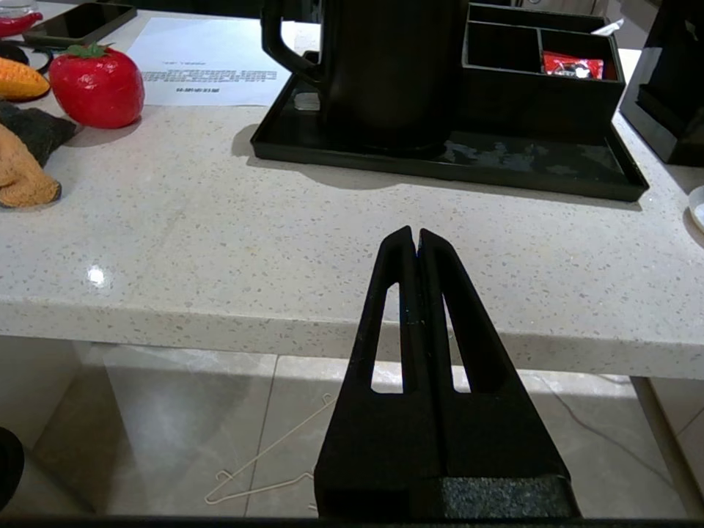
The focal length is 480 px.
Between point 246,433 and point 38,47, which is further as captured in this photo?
point 246,433

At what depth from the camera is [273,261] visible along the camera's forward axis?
0.359 meters

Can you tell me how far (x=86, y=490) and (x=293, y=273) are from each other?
3.506ft

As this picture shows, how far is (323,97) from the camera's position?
0.478 m

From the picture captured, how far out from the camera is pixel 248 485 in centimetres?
110.7

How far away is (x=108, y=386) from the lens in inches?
50.53

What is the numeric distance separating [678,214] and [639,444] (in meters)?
1.037

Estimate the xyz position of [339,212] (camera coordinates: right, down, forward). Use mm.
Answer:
(-10, -43, 400)

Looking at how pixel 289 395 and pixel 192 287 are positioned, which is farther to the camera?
pixel 289 395

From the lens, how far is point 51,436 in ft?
3.909

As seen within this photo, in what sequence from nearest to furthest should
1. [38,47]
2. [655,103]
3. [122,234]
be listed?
[122,234] < [655,103] < [38,47]

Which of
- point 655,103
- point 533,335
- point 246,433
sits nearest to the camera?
point 533,335

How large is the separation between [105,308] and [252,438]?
3.104ft

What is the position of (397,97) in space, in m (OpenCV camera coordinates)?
(0.042, -0.153, 0.440)

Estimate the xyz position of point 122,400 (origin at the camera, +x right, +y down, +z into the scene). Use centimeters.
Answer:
(-59.6, 35.4, 125.7)

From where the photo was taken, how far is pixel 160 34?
0.682 metres

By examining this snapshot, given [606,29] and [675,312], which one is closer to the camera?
[675,312]

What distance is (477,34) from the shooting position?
537 millimetres

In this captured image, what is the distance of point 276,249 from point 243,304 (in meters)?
0.057

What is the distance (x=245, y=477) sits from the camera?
1.120 m

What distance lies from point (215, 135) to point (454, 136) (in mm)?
240

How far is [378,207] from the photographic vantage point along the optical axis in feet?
1.329

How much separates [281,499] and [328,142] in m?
0.926
